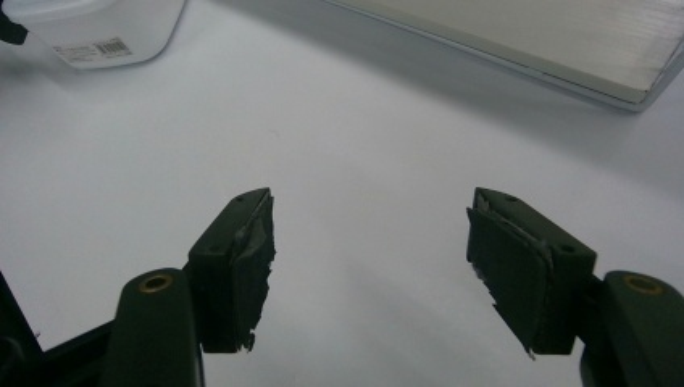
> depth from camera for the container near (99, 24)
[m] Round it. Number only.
0.27
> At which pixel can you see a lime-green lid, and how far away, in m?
Not in the image
